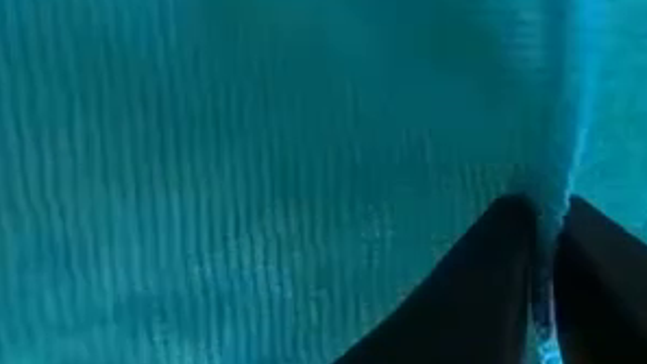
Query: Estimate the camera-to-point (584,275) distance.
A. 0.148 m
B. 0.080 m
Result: B
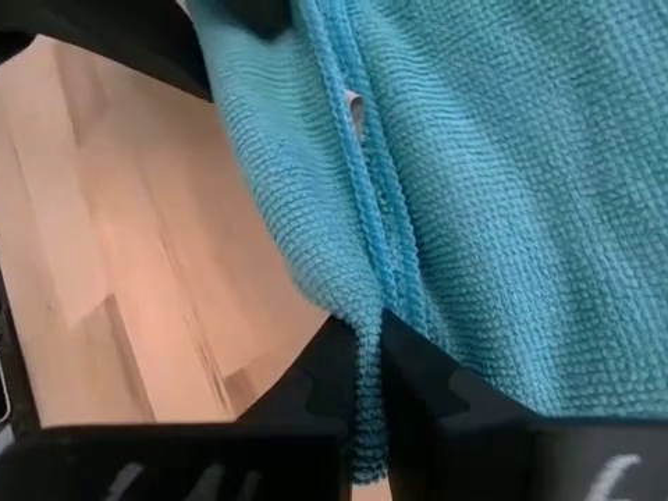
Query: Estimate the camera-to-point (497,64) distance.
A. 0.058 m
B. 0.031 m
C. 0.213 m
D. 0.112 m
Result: D
